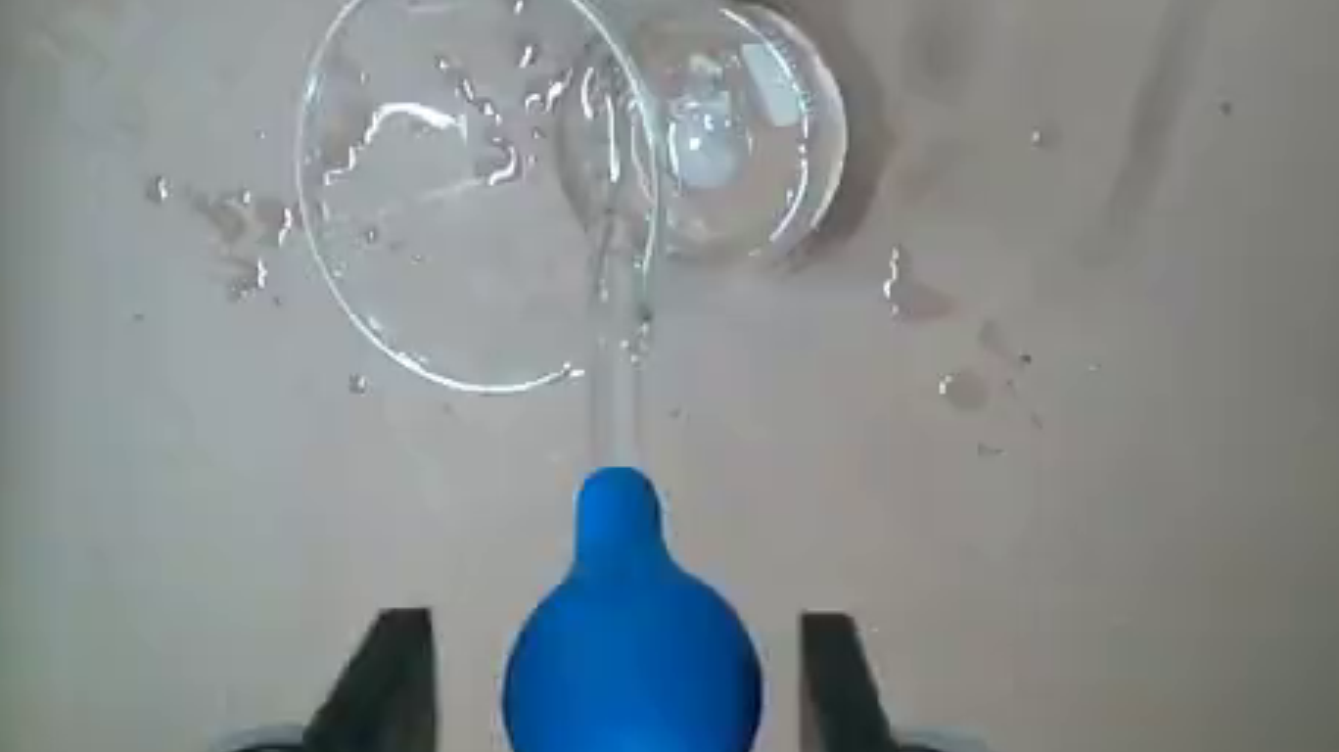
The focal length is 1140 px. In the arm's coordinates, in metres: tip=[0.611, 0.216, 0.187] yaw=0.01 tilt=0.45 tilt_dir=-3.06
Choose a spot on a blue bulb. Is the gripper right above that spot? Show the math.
Blue bulb: pixel (635, 680)
Spot straight below the gripper: (619, 658)
Offset right in the picture ~ 0.011 m
Offset up in the picture ~ 0.008 m
Picture right, in the arm's axes = (cos(yaw), sin(yaw)) = (cos(0.01), sin(0.01)) = (1.000, 0.010)
Picture up, in the arm's axes = (-sin(yaw), cos(yaw)) = (-0.010, 1.000)
Move = offset right * picture right + offset up * picture up = 0.011 * (1.000, 0.010) + 0.008 * (-0.010, 1.000) = (0.011, 0.008) m
Goal = tip + move = (0.611, 0.216) + (0.011, 0.008) = (0.622, 0.224) m
Distance to move = sqrt(0.011**2 + 0.008**2) = 0.014 m
Lined up (within 0.02 m)? 0.014 < 0.02, so yes
